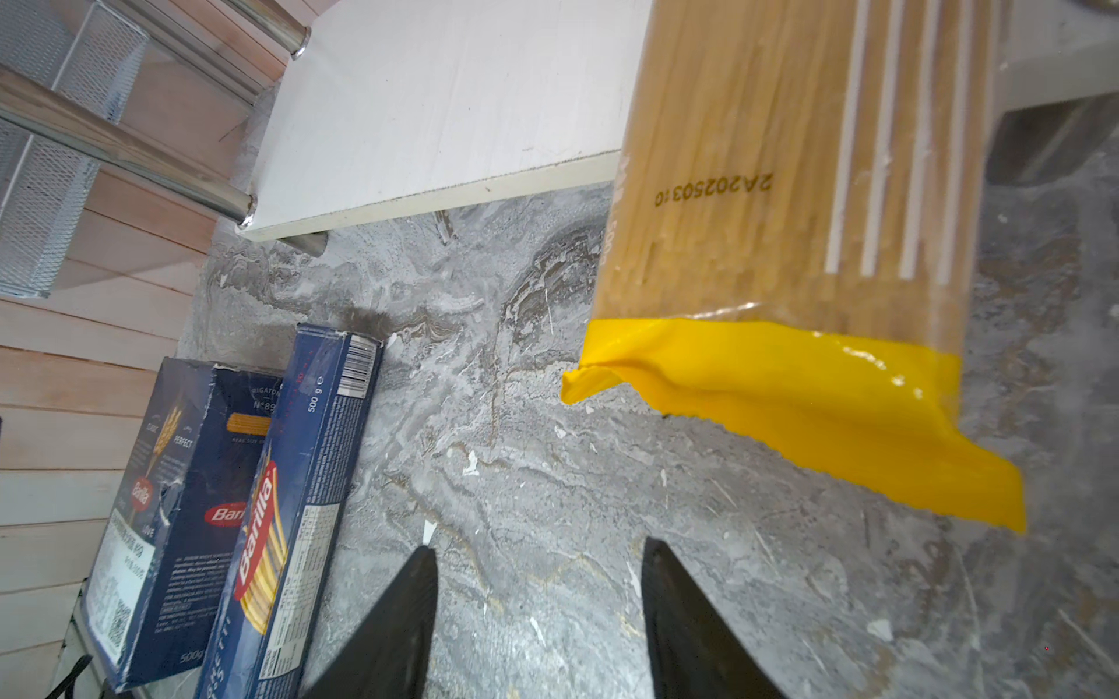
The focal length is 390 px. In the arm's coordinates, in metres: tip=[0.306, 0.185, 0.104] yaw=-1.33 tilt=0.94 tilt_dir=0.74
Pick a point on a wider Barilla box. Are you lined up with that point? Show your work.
Wider Barilla box: pixel (157, 578)
Where the gripper would land, going straight down: (655, 533)
Error right in the image: about -0.307 m
Error up in the image: about -0.038 m
Image right, in the arm's axes = (cos(yaw), sin(yaw)) = (cos(-1.33), sin(-1.33)) = (0.238, -0.971)
Image up, in the arm's axes = (-sin(yaw), cos(yaw)) = (0.971, 0.238)
Move = error right * image right + error up * image up = -0.307 * (0.238, -0.971) + (-0.038) * (0.971, 0.238) = (-0.110, 0.289) m
Goal = tip + move = (0.306, 0.185) + (-0.110, 0.289) = (0.196, 0.474) m
Length of the move = sqrt((-0.110)^2 + 0.289^2) = 0.309 m
Lined up (within 0.02 m)? 0.309 >= 0.02, so no
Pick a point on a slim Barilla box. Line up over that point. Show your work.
Slim Barilla box: pixel (309, 457)
Where the gripper would land, going straight down: (655, 533)
Error right in the image: about -0.216 m
Error up in the image: about 0.034 m
Image right, in the arm's axes = (cos(yaw), sin(yaw)) = (cos(-1.33), sin(-1.33)) = (0.238, -0.971)
Image up, in the arm's axes = (-sin(yaw), cos(yaw)) = (0.971, 0.238)
Move = error right * image right + error up * image up = -0.216 * (0.238, -0.971) + 0.034 * (0.971, 0.238) = (-0.018, 0.218) m
Goal = tip + move = (0.306, 0.185) + (-0.018, 0.218) = (0.288, 0.403) m
Length of the move = sqrt((-0.018)^2 + 0.218^2) = 0.219 m
Lined up before the move (within 0.02 m)? 0.219 >= 0.02, so no
